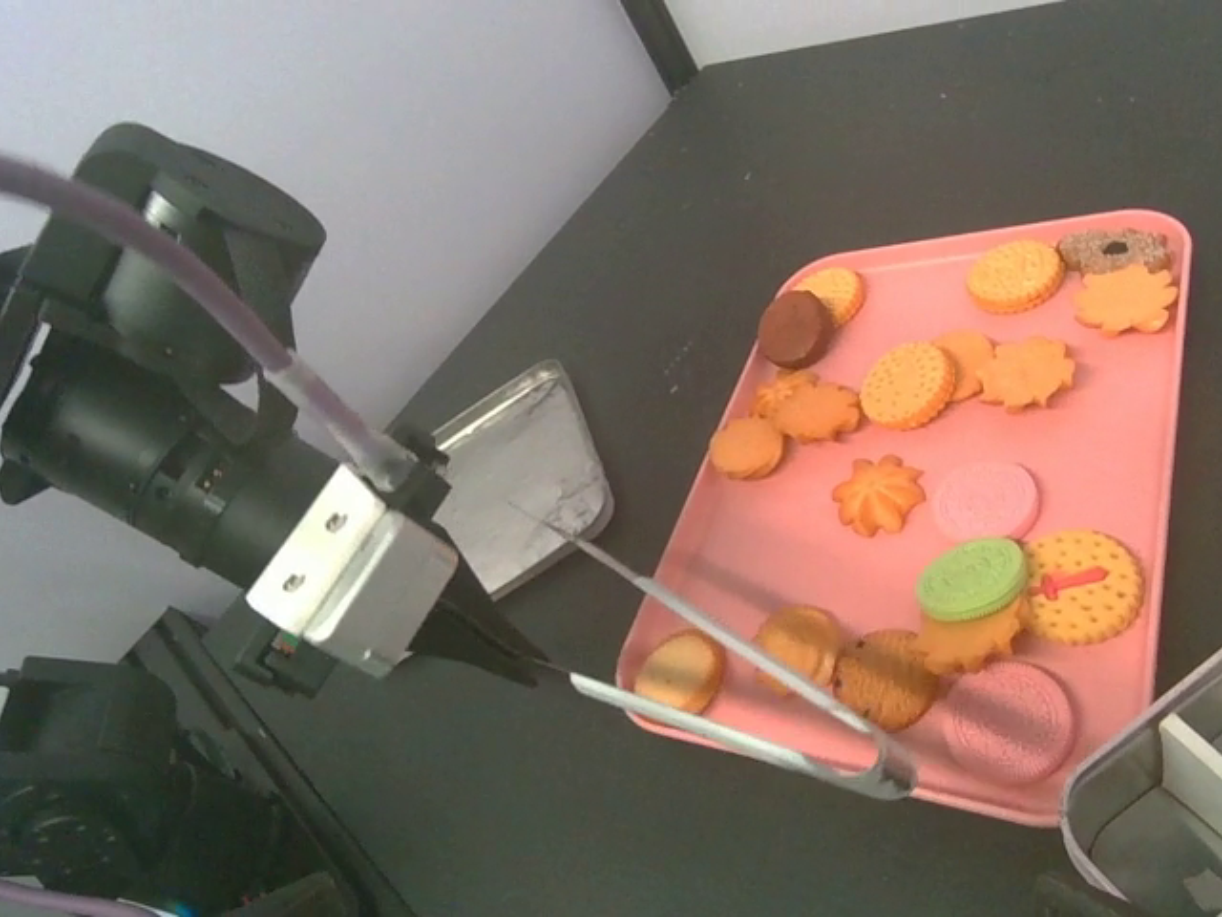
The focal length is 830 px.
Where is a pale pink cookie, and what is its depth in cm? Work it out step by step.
Position in the image: (1009, 725)
Edge pixels: (946, 723), (1075, 723)
Size in pixels = 1075 - 946 = 129 px
Actual size: about 4.3 cm
Distance from the camera = focal length * actual size / size in pixels = 830 * 4.3 / 129 = 27.7 cm
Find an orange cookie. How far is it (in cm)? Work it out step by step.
Position in the image: (907, 386)
Edge pixels: (874, 421), (943, 352)
Size in pixels = sqrt((943 - 874)^2 + (421 - 352)^2) = 98 px
Actual size: about 4.6 cm
Distance from the camera = focal length * actual size / size in pixels = 830 * 4.6 / 98 = 39.0 cm
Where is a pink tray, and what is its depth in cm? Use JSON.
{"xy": [760, 554], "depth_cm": 40.0}
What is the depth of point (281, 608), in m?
0.219
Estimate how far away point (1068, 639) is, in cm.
29.6
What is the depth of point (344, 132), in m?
0.685
